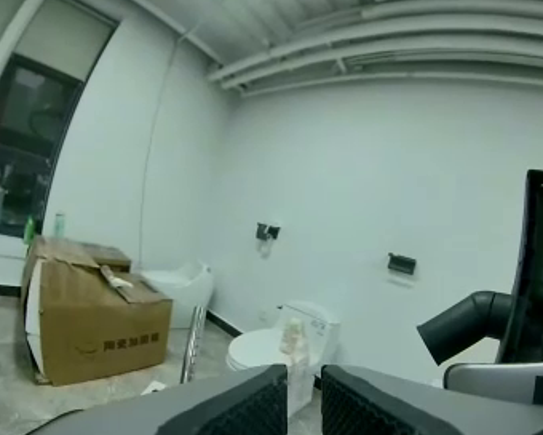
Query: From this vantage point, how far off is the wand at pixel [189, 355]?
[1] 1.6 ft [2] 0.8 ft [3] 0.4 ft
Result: 1
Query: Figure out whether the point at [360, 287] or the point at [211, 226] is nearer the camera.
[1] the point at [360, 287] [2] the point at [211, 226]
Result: 1
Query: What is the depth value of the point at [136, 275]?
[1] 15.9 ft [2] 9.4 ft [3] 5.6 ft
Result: 3
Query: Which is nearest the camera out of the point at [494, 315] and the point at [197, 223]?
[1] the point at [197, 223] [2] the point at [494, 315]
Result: 2
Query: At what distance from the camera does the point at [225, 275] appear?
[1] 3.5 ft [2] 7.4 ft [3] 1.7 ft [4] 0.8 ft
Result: 2
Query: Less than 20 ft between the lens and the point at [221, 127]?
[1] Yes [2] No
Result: 1
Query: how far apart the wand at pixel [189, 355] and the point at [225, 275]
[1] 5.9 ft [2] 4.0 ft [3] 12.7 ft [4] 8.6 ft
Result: 1
